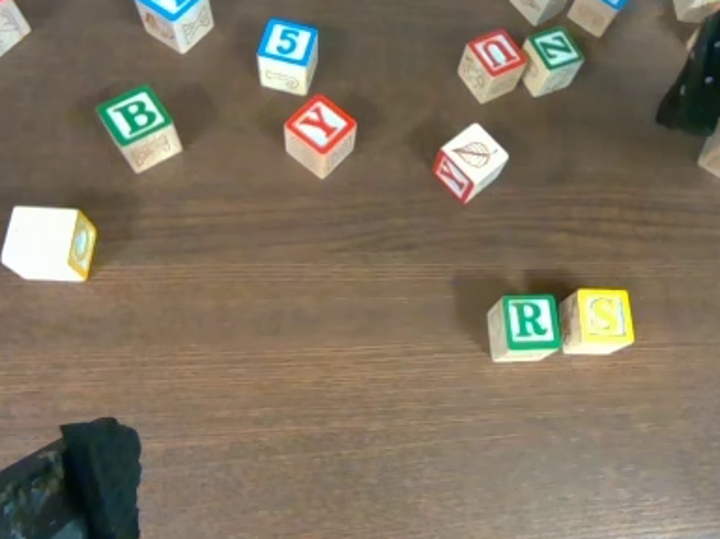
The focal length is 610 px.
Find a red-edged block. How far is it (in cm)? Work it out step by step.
Pixel: (318, 130)
Endpoints: (297, 158), (344, 112)
Apparent size = √((344 − 297)² + (158 − 112)²) = 66 px
Physical size ≈ 3.8 cm
Depth = focal length × physical size / apparent size = 610 × 3.8 / 66 = 35.1 cm
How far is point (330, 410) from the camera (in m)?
0.318
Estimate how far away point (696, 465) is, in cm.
34.3
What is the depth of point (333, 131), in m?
0.346
